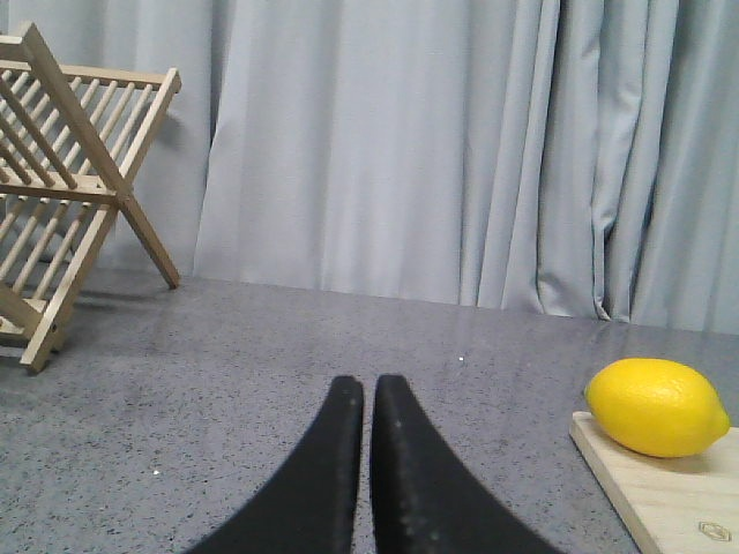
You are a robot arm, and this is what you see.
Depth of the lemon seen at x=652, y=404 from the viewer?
~38 cm
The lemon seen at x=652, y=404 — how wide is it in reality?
~7 cm
